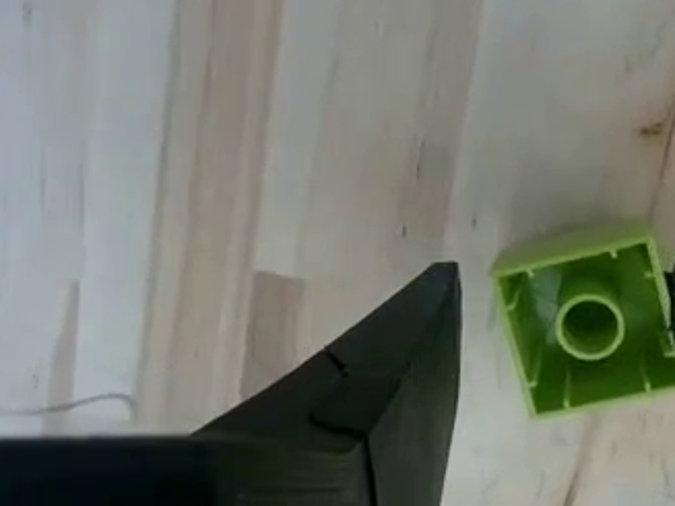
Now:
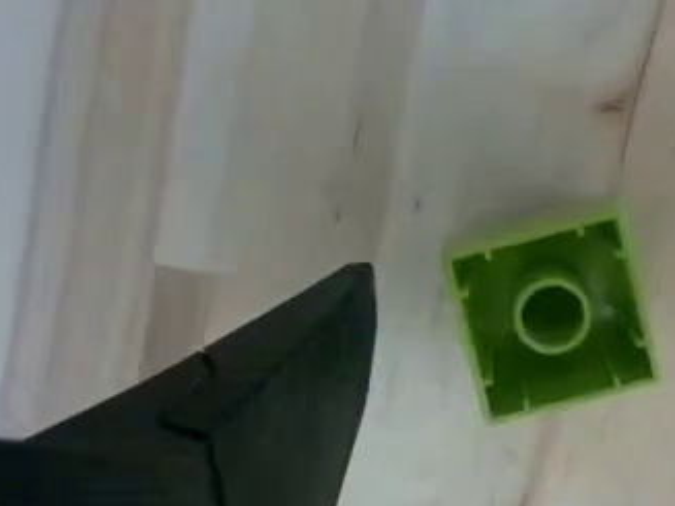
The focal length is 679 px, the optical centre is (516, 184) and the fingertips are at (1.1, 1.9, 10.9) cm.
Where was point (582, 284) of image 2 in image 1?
[616, 299]
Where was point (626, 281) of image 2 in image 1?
[656, 298]
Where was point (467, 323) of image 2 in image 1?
[513, 332]
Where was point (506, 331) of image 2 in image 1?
[549, 339]
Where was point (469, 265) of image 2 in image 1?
[515, 280]
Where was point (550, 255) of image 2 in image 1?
[587, 272]
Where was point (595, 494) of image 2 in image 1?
[636, 481]
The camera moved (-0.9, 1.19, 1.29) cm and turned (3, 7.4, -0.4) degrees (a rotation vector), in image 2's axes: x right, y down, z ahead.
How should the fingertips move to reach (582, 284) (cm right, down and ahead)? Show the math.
Match in image 1: (616, 299)
Lens distortion: small
Corrected for the turn = (616, 299) rotated by (-3, -7.4, 0.4) degrees = (527, 335)
Disparity in x = 527 - 582 = -55 px
Pixels from centre = 527 - 516 = 11 px
Depth = (focal length × move right - pixels from centre × move ahead) / disparity = (679 × (-0.9) - 11 × 1.29) / (-55) = (-611.1 - 14.19) / (-55) = -625.29 / (-55) = 11.4 cm
Right of the camera = (x - centre x) × depth / focal length = (582 - 516) × 11.4 / 679 = 1.1 cm
Down from the camera = (y - centre y) × depth / focal length = (284 - 184) × 11.4 / 679 = 1.7 cm
From the fingertips = (right, down, depth) - fingertips = (1.1, 1.7, 11.4) - (1.1, 1.9, 10.9) = (0.0, -0.2, 0.5) cm
Would closing now pinch that exact spot? maybe
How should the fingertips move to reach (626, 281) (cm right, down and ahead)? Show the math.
Match in image 1: (656, 298)
Lens distortion: small
Corrected for the turn = (656, 298) rotated by (-3, -7.4, 0.4) degrees = (566, 333)
Disparity in x = 566 - 626 = -60 px
Pixels from centre = 566 - 516 = 50 px
Depth = (focal length × move right - pixels from centre × move ahead) / disparity = (679 × (-0.9) - 50 × 1.29) / (-60) = (-611.1 - 64.5) / (-60) = -675.6 / (-60) = 11.3 cm
Right of the camera = (x - centre x) × depth / focal length = (626 - 516) × 11.3 / 679 = 1.8 cm
Down from the camera = (y - centre y) × depth / focal length = (281 - 184) × 11.3 / 679 = 1.6 cm
From the fingertips = (right, down, depth) - fingertips = (1.8, 1.6, 11.3) - (1.1, 1.9, 10.9) = (0.7, -0.3, 0.4) cm
Would closing now pinch that exact spot? yes
